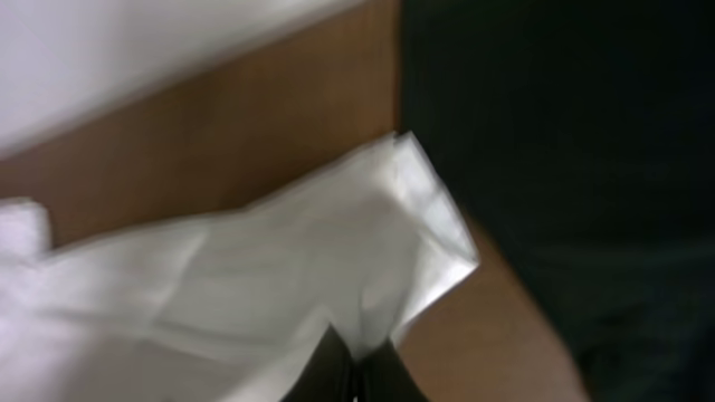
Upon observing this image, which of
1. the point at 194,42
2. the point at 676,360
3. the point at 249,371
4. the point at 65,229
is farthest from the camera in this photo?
the point at 65,229

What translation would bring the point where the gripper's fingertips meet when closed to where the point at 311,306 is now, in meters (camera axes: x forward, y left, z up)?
(0.228, 0.038, -0.060)

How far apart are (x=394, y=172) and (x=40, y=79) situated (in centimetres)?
37.0

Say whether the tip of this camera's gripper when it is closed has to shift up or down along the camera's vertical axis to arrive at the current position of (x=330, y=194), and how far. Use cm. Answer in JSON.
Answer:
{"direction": "up", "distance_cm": 3.9}

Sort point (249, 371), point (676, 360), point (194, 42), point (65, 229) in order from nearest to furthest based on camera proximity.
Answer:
1. point (676, 360)
2. point (249, 371)
3. point (194, 42)
4. point (65, 229)

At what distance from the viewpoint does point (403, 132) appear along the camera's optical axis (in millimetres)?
321

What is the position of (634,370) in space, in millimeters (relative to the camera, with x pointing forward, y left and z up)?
(244, -190, -116)

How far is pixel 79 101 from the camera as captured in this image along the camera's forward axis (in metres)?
0.412

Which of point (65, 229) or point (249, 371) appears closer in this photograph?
point (249, 371)

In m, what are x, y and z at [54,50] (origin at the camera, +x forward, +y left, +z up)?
(0.334, 0.279, 0.139)

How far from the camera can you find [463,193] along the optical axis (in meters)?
0.295

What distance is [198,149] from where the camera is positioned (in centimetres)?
38.0

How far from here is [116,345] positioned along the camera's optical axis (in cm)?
37.4

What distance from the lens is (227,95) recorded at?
38.0cm

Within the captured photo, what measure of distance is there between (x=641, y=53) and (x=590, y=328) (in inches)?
8.24

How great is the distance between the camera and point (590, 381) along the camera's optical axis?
0.825ft

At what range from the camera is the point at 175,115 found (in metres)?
0.395

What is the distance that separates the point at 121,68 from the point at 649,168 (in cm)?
48.6

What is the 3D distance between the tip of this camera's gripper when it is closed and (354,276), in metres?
0.223

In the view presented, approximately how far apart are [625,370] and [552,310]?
0.055 meters

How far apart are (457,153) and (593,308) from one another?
0.150 meters

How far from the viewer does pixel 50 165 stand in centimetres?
43.7

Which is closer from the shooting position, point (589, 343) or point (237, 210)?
point (589, 343)

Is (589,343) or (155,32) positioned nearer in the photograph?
(589,343)

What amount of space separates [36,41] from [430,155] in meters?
0.364

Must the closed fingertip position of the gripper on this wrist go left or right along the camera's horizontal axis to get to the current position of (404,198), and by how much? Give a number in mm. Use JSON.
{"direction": "right", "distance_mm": 44}

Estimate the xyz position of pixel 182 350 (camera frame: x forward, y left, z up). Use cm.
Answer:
(35.3, 16.8, -14.8)
